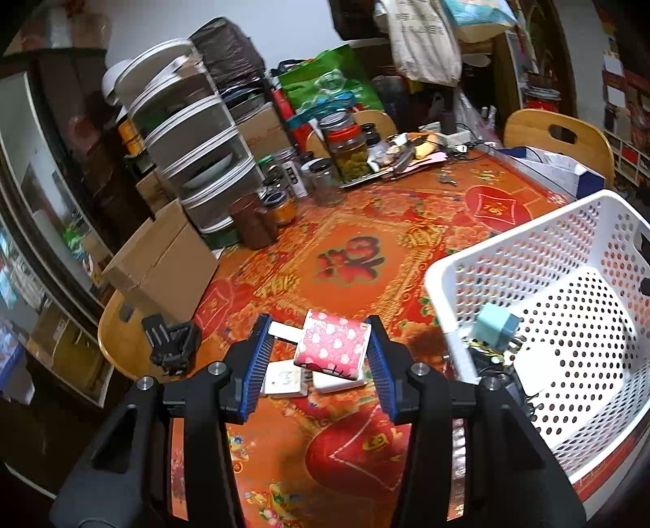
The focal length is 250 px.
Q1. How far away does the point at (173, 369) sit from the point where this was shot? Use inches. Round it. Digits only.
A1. 15

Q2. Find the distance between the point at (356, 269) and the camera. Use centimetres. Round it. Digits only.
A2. 43

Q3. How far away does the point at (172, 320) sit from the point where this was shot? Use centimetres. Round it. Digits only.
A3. 44

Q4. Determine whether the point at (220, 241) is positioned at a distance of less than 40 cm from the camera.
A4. nope

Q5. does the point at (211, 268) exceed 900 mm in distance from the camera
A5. nope

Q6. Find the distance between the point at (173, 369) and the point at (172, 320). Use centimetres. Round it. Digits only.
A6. 11

